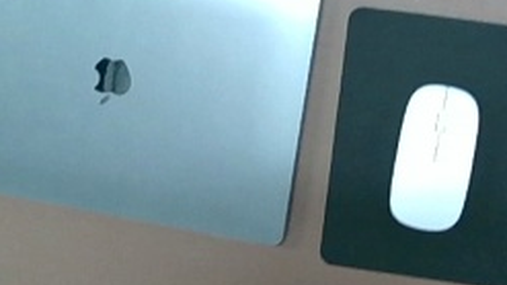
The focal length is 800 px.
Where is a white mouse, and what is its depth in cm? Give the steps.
Position in the image: (442, 119)
Edges: (422, 230), (446, 87)
Span in the image = √((446 - 422)² + (230 - 87)²) = 145 px
Real span ≈ 11.5 cm
Depth = focal length · real span / span in the image = 800 · 11.5 / 145 = 63.4 cm
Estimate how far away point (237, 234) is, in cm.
63.7
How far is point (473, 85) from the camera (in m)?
0.613
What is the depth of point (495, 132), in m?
0.616
